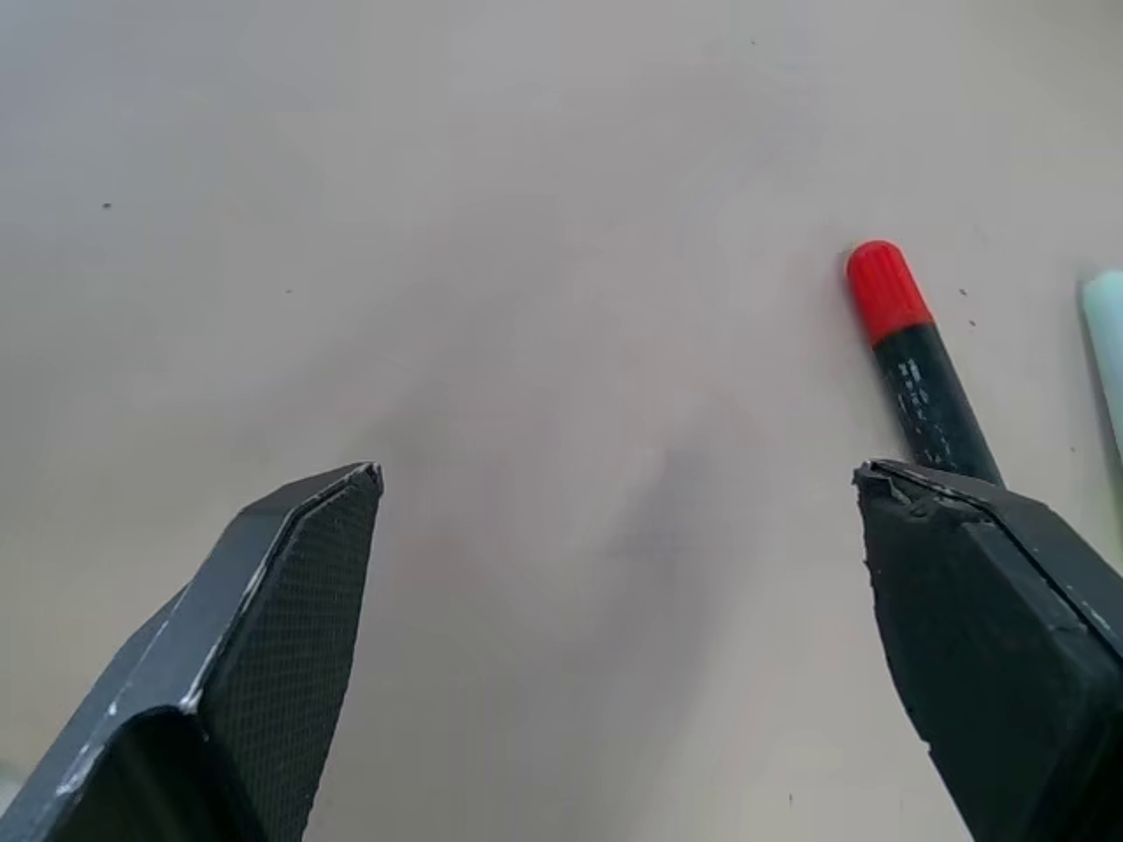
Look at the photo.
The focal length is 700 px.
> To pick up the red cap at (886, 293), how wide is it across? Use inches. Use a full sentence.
The width of the red cap at (886, 293) is 0.7 in.
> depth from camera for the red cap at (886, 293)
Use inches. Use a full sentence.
From the viewpoint of this photo, the red cap at (886, 293) is 7.6 in away.
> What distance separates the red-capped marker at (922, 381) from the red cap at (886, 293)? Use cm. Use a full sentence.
A string stretched from the red-capped marker at (922, 381) to the red cap at (886, 293) would measure 2.8 cm.
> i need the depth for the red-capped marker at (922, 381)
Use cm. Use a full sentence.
The red-capped marker at (922, 381) lies at roughly 18.3 cm from the camera.
